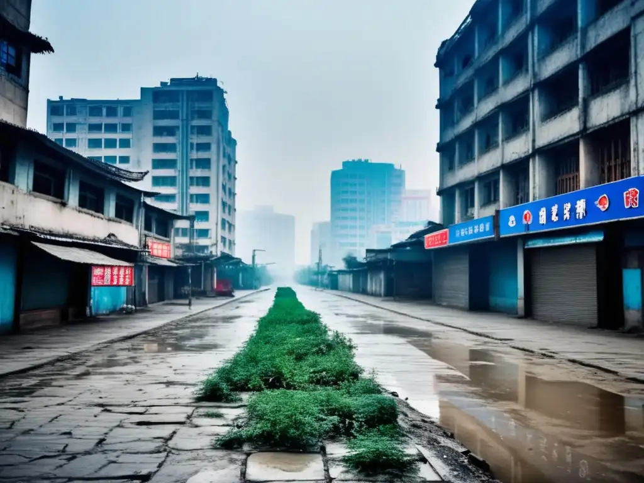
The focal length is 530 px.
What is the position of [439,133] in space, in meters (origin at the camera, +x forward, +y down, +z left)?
(41.12, -8.39, -9.17)

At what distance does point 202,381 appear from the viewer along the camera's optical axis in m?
8.90

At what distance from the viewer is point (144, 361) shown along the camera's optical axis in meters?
12.4

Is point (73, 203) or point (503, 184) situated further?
point (503, 184)

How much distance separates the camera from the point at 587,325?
22.0 m

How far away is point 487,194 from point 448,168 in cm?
738

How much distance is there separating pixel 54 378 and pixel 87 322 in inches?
573

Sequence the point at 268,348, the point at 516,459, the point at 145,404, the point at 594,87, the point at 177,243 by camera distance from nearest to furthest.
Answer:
the point at 516,459 → the point at 145,404 → the point at 268,348 → the point at 594,87 → the point at 177,243

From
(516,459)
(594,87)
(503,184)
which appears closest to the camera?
(516,459)

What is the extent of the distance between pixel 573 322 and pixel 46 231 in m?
22.2

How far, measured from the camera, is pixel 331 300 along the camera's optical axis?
168 feet

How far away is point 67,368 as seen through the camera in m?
11.4

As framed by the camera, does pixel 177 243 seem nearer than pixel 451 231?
No

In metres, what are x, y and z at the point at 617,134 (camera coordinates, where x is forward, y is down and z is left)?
(20.81, -4.19, -11.64)

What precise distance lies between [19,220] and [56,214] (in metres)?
3.12

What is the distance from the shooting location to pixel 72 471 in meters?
4.86

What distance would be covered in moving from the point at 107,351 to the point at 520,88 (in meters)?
23.8

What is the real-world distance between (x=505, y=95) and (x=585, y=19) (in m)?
7.32

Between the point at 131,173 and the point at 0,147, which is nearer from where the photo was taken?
the point at 0,147

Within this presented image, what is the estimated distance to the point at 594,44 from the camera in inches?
851

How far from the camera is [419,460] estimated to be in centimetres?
521

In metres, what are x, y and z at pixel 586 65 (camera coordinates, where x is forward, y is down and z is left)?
(22.39, -7.44, -11.19)

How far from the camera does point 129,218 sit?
109 feet
